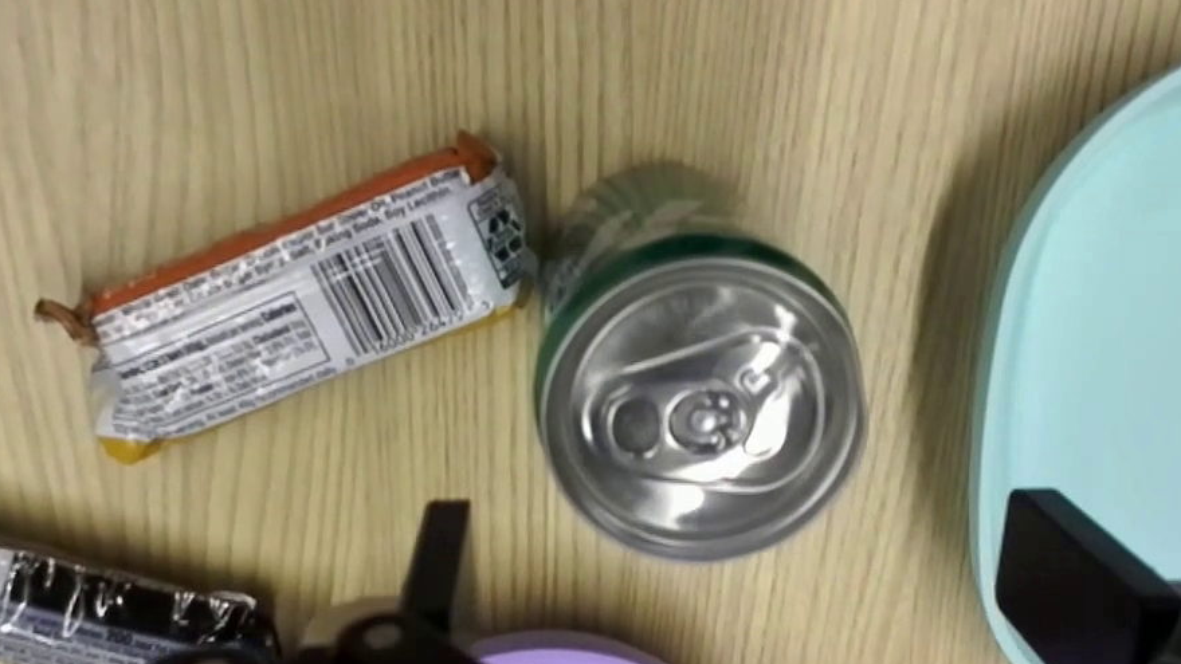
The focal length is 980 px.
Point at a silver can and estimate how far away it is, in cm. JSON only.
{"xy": [697, 378], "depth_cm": 15.8}
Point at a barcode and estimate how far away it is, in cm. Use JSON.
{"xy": [392, 285], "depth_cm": 23.0}
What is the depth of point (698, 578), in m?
0.290
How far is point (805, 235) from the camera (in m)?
0.255
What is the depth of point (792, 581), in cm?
29.1
